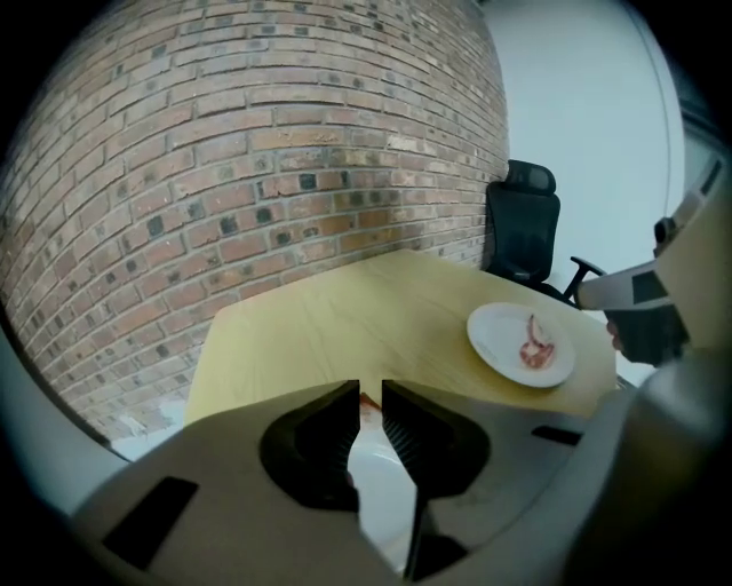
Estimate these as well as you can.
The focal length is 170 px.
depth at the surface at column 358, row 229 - 49 centimeters
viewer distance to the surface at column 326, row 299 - 35 centimeters
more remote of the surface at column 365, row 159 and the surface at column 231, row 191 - the surface at column 365, row 159
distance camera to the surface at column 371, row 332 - 25 centimeters
